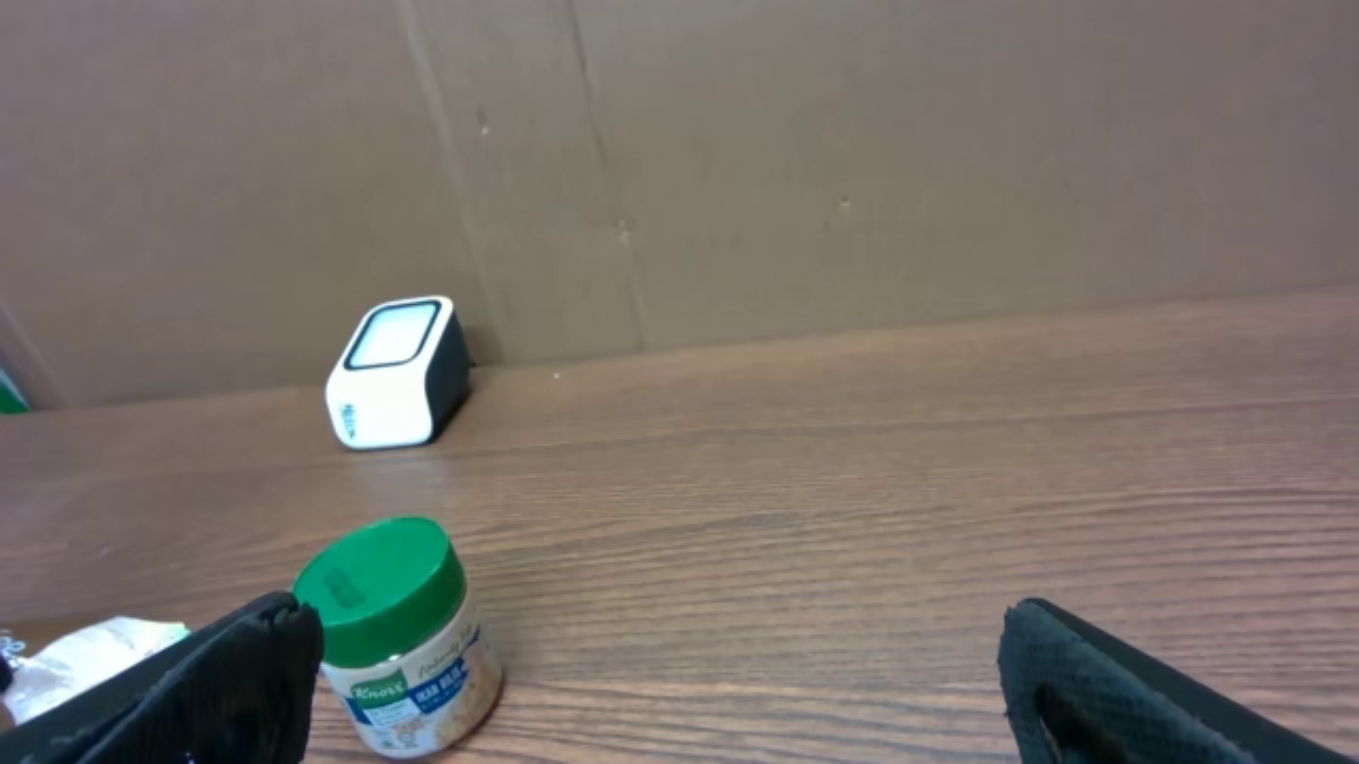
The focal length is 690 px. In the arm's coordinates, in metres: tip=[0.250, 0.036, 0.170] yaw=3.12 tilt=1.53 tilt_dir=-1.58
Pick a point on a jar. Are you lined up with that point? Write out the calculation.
Jar: at (413, 671)
Going straight down, the gripper lands: below the image
Gap right in the image ≈ -0.132 m
Gap up in the image ≈ 0.122 m
Image right, in the arm's axes = (cos(yaw), sin(yaw)) = (cos(3.12), sin(3.12)) = (-1.000, 0.022)
Image up, in the arm's axes = (-sin(yaw), cos(yaw)) = (-0.022, -1.000)
Move = gap right × image right + gap up × image up = -0.132 × (-1.000, 0.022) + 0.122 × (-0.022, -1.000) = (0.129, -0.125) m
Goal = tip + move = (0.250, 0.036) + (0.129, -0.125) = (0.379, -0.089) m
Distance to move = √(0.129² + (-0.125)²) = 0.180 m
Lined up (within 0.02 m)? 0.180 ≥ 0.02, so no
